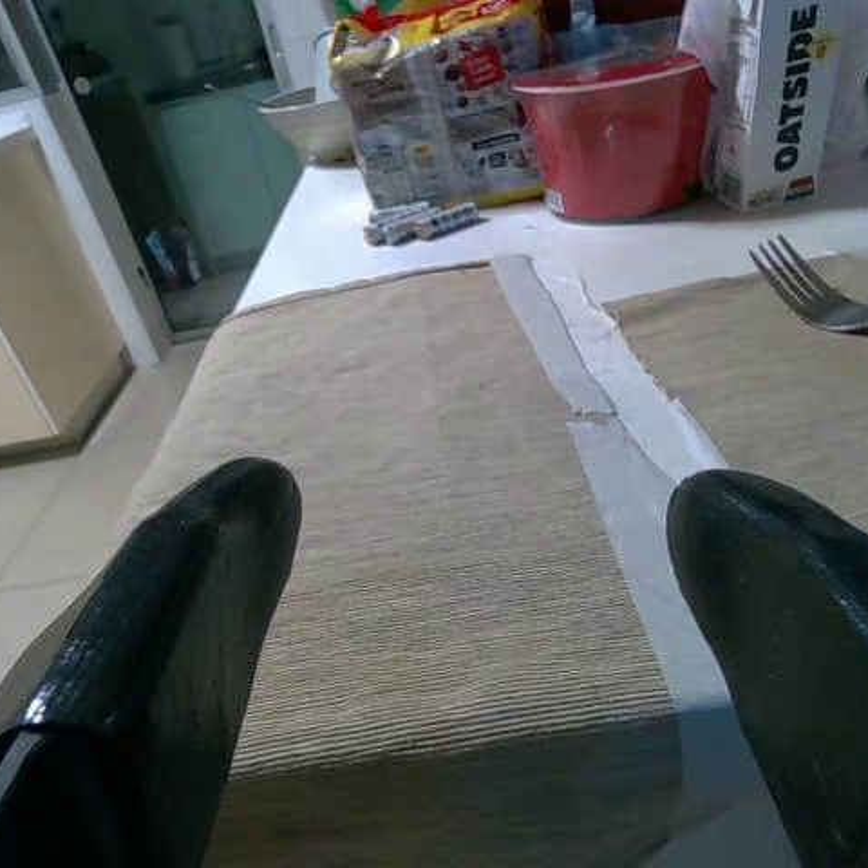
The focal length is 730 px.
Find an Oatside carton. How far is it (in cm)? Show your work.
Position in the image: (778, 100)
Edge pixels: (723, 93), (829, 111)
Apparent size = sqrt((829 - 723)^2 + (111 - 93)^2) = 108 px
True size: about 5.8 cm
Distance = focal length * true size / apparent size = 730 * 5.8 / 108 = 39.2 cm
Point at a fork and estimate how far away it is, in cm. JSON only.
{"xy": [867, 308], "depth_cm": 30.2}
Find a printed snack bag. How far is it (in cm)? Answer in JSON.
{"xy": [433, 107], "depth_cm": 50.4}
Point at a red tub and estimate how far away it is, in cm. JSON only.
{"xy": [622, 136], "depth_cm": 42.4}
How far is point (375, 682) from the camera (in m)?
0.191
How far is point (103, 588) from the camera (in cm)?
6.7
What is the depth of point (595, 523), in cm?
22.7
